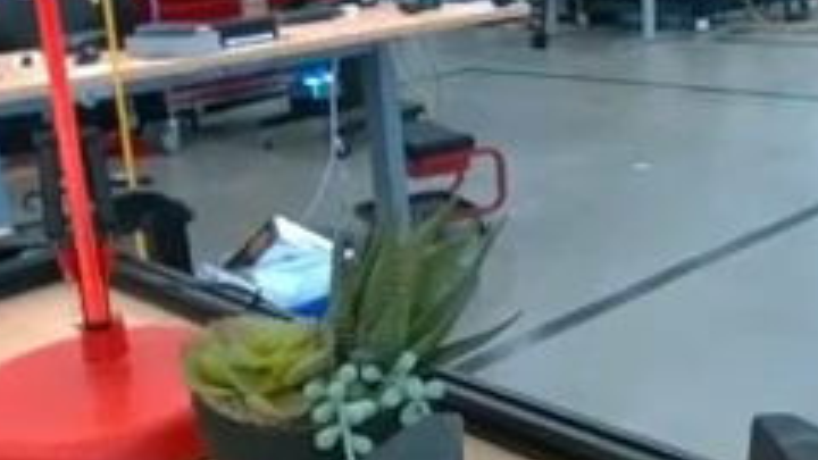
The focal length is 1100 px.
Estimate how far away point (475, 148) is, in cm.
368.1
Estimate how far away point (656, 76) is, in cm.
500.0
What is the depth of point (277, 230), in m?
2.899
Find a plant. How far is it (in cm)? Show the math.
Pixel: (260, 359)
Edge pixels: (185, 371), (325, 371)
Span in the image = 325 − 185 = 140 px
Real span ≈ 5.7 cm
Distance = focal length × real span ÷ span in the image = 1100 × 5.7 ÷ 140 = 44.8 cm
